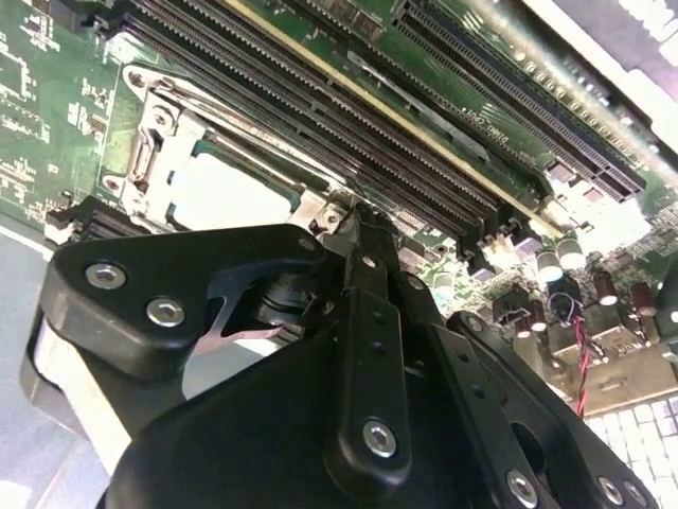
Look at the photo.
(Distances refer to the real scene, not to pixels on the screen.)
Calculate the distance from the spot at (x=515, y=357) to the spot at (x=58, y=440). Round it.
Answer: 18 centimeters
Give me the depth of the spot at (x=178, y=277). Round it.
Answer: 8 centimeters
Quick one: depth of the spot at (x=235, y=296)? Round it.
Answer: 9 centimeters
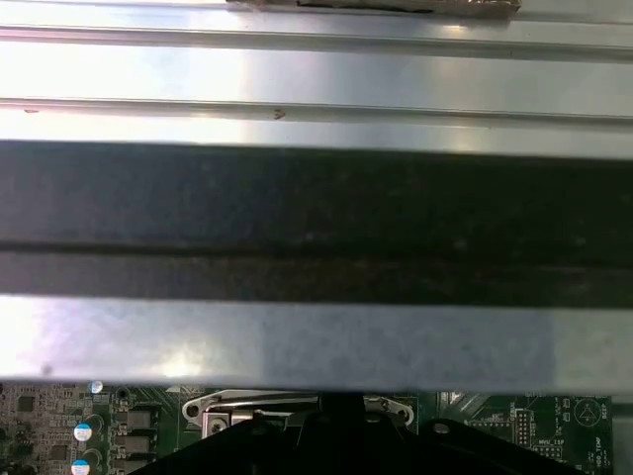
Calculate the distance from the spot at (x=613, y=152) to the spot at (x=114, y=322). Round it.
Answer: 25 centimeters
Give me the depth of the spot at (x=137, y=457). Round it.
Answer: 17 centimeters
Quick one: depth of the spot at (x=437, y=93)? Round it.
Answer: 21 centimeters
